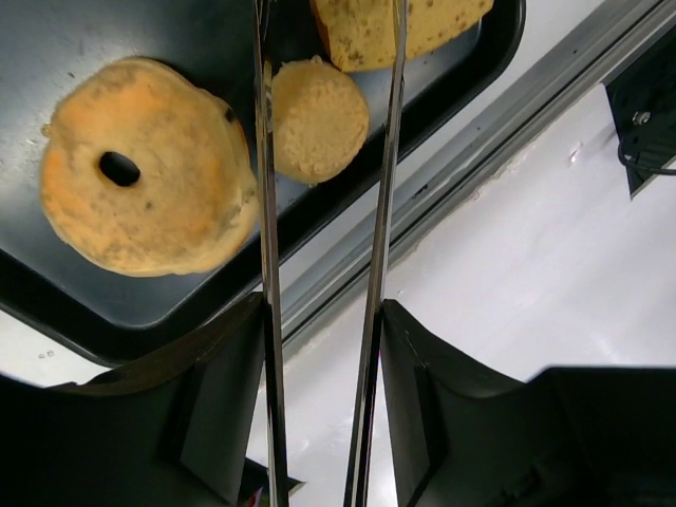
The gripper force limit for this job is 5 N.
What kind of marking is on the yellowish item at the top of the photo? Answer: Small brown spots
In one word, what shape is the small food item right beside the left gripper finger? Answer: Round
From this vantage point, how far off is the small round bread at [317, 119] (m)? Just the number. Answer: 0.220
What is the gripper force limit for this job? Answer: 5 N
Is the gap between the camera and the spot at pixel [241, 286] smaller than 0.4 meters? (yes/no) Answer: yes
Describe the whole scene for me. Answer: A gripper with two thin metal fingers points toward a dark tray holding bread-like items, including one with a hole in the middle. The tray rests on a light surface, and a metal rail runs diagonally beside it.
